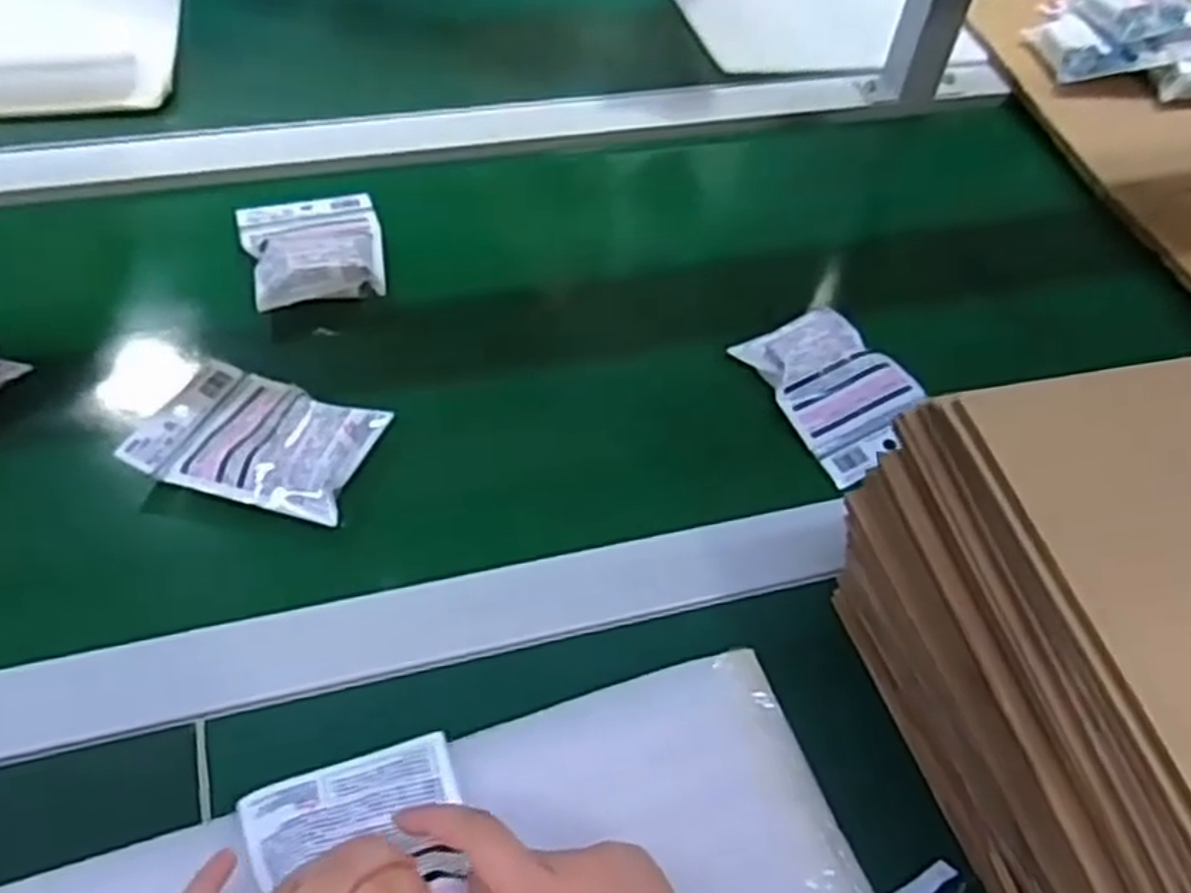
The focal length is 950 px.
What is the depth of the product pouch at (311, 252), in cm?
68.6
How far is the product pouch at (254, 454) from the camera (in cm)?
57.8
